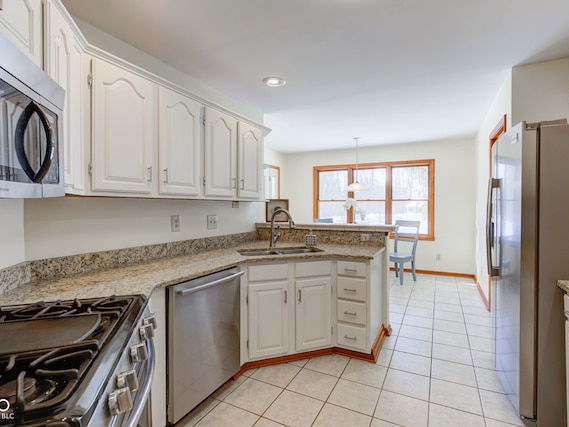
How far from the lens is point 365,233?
2783 mm

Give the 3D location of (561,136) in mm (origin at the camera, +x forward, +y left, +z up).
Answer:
(1496, -1432, 398)

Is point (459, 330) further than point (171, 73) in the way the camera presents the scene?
Yes

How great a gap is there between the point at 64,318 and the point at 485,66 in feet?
10.3

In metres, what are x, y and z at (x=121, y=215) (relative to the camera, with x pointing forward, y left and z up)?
(2.00, 1.10, -0.01)

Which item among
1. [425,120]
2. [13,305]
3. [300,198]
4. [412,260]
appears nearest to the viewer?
[13,305]

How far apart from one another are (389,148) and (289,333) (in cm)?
437

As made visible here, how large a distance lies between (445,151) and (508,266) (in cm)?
390

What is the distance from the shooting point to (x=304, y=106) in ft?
11.0

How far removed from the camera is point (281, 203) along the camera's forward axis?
136 inches

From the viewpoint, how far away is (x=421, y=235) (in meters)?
5.38

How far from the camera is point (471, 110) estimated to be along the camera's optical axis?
11.4 feet

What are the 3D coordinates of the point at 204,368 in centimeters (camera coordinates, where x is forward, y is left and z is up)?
(177, 48, -93)

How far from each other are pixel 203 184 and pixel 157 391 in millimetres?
1382

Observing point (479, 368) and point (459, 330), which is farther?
point (459, 330)

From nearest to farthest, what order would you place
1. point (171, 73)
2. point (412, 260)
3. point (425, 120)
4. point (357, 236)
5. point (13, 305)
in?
point (13, 305) < point (171, 73) < point (357, 236) < point (425, 120) < point (412, 260)

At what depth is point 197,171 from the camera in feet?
7.32

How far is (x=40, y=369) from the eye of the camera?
0.69 m

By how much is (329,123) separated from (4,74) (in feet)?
12.0

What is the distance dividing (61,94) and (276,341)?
2007mm

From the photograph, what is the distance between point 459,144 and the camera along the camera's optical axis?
5.01m

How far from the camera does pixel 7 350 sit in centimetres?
79
